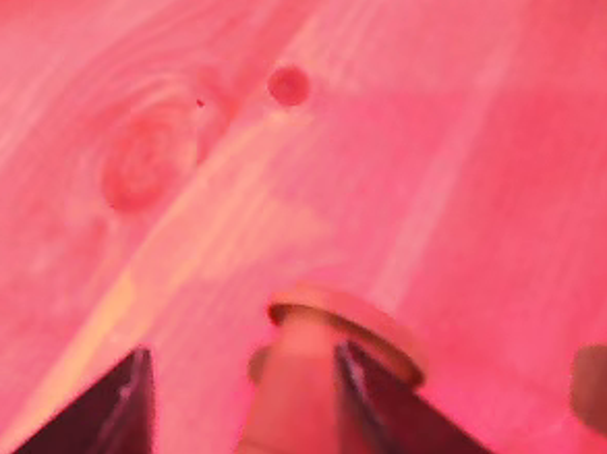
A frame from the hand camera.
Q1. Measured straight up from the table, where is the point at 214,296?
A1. 0.0 cm

